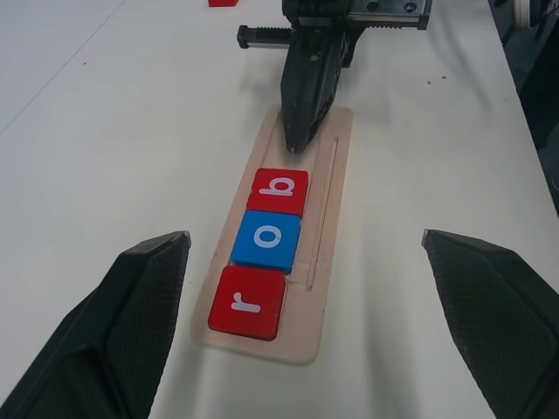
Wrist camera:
camera to the surface at x=420, y=407 distance pls 13.9 centimetres.
camera to the surface at x=372, y=270 distance pls 17.2 centimetres.
camera to the surface at x=208, y=156 distance pls 22.7 centimetres.
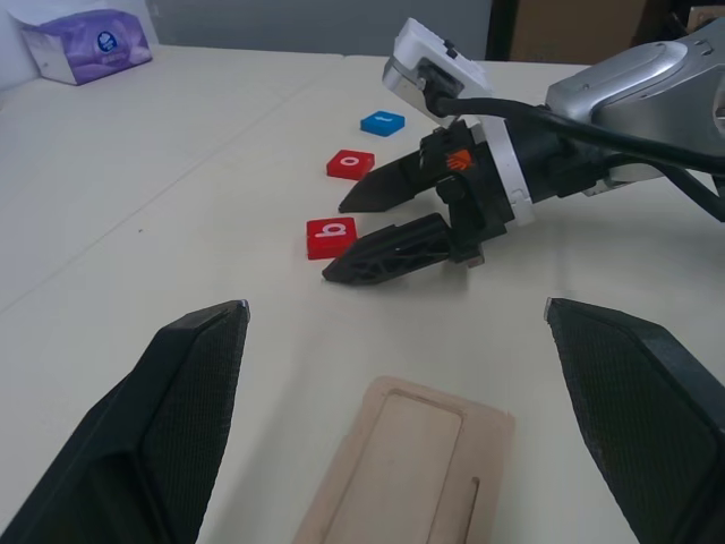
camera to the surface at x=256, y=470 distance pls 17.6 centimetres.
camera to the surface at x=649, y=101 distance pls 19.3 centimetres.
camera to the surface at x=448, y=422 distance pls 18.9 centimetres.
